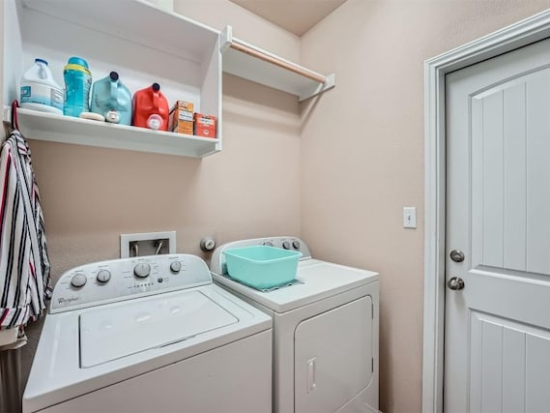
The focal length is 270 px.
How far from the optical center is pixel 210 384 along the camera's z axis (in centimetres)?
91

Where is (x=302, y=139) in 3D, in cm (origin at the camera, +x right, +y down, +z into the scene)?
(23, -56, 228)

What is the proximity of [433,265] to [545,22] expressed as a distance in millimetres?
1144

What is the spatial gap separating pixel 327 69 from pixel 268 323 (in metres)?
1.84

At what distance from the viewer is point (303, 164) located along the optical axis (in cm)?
227

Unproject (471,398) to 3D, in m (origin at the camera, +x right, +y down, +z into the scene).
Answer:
(1.01, 0.99, 1.41)

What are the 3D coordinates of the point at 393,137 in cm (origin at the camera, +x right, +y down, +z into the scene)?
(72, -42, 164)

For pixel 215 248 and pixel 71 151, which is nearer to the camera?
pixel 71 151

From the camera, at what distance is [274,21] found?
2.09 meters

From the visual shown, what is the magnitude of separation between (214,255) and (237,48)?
4.07 feet

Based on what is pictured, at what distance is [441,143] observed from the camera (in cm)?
146

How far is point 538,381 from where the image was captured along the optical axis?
1.21 m

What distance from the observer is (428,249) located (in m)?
1.48

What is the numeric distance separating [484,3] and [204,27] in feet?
4.55

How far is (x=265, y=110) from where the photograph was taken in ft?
6.82

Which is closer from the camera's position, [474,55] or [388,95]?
[474,55]

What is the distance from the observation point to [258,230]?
6.65 ft

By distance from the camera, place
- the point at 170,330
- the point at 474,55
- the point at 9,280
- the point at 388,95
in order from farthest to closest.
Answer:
the point at 388,95, the point at 474,55, the point at 170,330, the point at 9,280

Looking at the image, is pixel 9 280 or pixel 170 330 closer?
pixel 9 280

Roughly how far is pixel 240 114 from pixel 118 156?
2.83 feet

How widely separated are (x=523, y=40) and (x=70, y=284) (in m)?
2.26

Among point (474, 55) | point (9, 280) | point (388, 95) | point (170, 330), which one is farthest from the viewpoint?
point (388, 95)

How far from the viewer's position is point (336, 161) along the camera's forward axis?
197 centimetres
